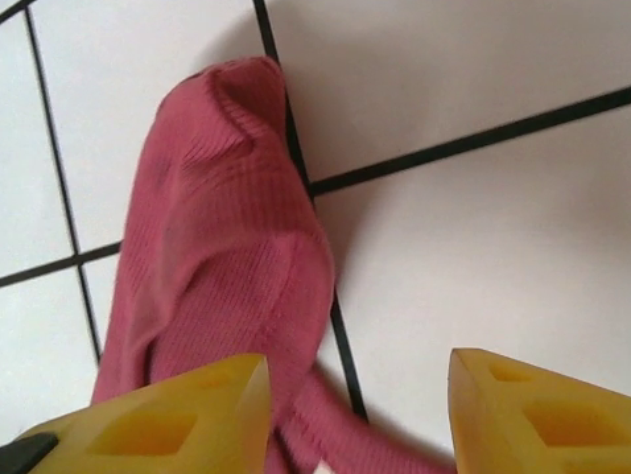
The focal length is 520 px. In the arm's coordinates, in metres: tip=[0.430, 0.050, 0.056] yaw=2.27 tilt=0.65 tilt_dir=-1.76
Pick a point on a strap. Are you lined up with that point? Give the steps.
Strap: at (227, 221)
Going straight down, the gripper lands at: (430, 324)
Offset right in the image ≈ -0.029 m
Offset up in the image ≈ 0.029 m
Image right, in the arm's axes = (cos(yaw), sin(yaw)) = (cos(2.27), sin(2.27)) = (-0.644, 0.765)
Image up, in the arm's axes = (-sin(yaw), cos(yaw)) = (-0.765, -0.644)
Move = offset right · image right + offset up · image up = -0.029 · (-0.644, 0.765) + 0.029 · (-0.765, -0.644) = (-0.004, -0.041) m
Target = tip + move = (0.430, 0.050) + (-0.004, -0.041) = (0.426, 0.009) m
Length of the move = √((-0.004)² + (-0.041)²) = 0.041 m
Lined up (within 0.02 m)? 0.041 ≥ 0.02, so no
